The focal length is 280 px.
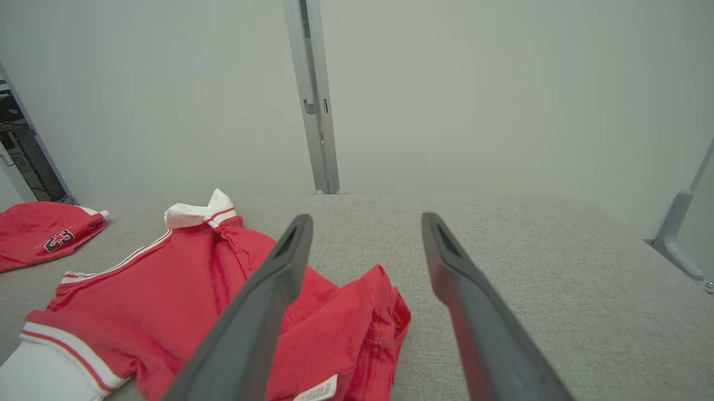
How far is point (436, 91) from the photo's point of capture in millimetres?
662

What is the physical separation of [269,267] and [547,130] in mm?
785

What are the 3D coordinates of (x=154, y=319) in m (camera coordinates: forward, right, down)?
(0.251, -0.188, 0.110)

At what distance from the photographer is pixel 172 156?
85.3cm

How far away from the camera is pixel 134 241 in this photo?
0.40m

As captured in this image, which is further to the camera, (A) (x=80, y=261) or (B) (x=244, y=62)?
(B) (x=244, y=62)

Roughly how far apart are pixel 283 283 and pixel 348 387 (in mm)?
127

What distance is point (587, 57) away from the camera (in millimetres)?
584

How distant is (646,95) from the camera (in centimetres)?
59.6

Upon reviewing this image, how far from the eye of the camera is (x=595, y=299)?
25.8 cm

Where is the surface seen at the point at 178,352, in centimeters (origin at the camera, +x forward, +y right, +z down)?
(21.9, -14.4, 12.3)

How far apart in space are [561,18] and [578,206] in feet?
1.39

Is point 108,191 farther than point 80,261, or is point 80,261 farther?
point 108,191

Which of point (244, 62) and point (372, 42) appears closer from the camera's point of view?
point (372, 42)

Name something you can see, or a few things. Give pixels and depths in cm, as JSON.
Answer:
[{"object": "hem", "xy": [358, 313], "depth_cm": 19.4}]

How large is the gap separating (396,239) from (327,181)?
0.49m

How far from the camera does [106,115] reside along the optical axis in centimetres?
81.9

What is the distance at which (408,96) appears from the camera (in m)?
0.68
